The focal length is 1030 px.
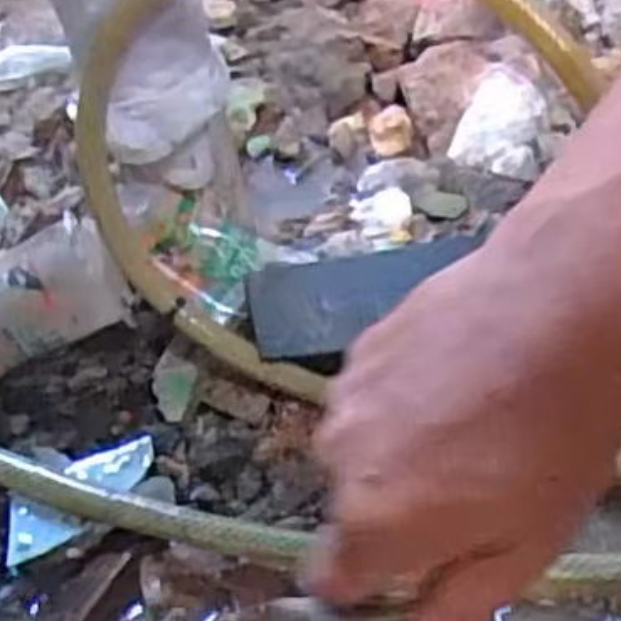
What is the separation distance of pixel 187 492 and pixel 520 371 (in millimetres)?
407

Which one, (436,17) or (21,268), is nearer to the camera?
(21,268)

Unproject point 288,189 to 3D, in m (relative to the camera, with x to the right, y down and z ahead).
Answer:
(-0.019, -0.105, 0.890)

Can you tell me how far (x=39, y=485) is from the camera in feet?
2.11

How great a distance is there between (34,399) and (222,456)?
5.55 inches

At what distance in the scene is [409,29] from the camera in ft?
3.20

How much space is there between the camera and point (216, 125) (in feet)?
2.35

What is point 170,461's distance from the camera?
67.8 cm

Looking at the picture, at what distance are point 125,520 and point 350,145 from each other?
1.387 feet

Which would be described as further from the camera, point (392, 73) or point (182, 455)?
point (392, 73)

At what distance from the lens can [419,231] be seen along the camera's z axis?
0.79 metres

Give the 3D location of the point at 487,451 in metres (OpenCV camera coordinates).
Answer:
(0.049, 0.039, 0.295)

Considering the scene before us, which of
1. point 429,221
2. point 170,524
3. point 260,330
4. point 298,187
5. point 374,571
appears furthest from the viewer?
point 298,187

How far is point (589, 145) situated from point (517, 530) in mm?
119

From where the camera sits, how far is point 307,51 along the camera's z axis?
95.9 cm

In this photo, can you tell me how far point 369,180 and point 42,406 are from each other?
0.33 m

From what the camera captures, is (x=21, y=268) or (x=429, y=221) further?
(x=429, y=221)

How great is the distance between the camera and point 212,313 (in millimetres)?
704

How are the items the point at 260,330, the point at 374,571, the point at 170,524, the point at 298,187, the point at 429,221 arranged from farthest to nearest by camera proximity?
the point at 298,187, the point at 429,221, the point at 260,330, the point at 170,524, the point at 374,571

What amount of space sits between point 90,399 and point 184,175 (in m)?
0.17

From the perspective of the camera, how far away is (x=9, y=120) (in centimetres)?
90.5

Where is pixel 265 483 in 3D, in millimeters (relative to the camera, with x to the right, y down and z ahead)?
(-30, 111, 670)

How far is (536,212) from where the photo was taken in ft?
1.04
